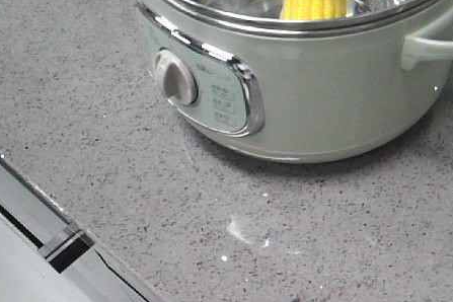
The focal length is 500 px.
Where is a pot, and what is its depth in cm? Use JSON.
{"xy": [278, 89], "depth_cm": 31.5}
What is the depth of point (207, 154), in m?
0.41
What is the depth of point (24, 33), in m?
0.51
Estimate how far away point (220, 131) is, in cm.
35.2
